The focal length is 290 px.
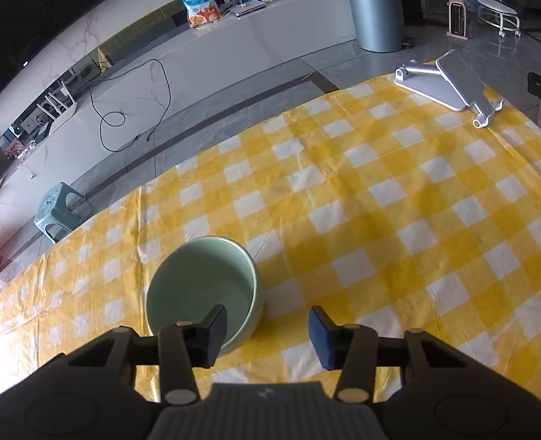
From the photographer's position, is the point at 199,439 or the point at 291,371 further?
the point at 291,371

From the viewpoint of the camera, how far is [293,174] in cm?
29.5

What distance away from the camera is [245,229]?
0.278 meters

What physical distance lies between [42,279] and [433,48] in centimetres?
155.6

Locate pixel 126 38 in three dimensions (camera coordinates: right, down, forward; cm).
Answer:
(-68.5, -89.1, 109.7)

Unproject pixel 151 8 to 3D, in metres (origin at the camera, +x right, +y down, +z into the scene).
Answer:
(-0.542, -0.997, 1.021)

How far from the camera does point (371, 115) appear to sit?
0.313 m

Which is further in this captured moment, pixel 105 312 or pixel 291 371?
pixel 105 312

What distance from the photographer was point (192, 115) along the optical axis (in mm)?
1186

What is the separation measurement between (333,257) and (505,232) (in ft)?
0.521

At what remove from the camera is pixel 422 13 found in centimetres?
112.0

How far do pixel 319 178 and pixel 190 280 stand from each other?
0.505 ft

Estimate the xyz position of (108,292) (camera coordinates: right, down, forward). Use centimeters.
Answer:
(-18.5, 7.9, 29.0)

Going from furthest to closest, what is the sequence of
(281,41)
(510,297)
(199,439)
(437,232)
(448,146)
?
1. (281,41)
2. (448,146)
3. (437,232)
4. (510,297)
5. (199,439)

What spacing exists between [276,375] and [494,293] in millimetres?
182

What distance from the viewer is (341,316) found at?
0.207 metres

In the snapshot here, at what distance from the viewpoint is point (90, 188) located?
1172 mm

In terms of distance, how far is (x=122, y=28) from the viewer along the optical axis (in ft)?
3.403

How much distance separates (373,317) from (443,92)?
284 mm

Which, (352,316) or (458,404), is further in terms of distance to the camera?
(352,316)

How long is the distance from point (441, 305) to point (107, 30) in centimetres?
154.8

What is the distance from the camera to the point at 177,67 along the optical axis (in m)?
1.078

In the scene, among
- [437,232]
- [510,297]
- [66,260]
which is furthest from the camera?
[66,260]
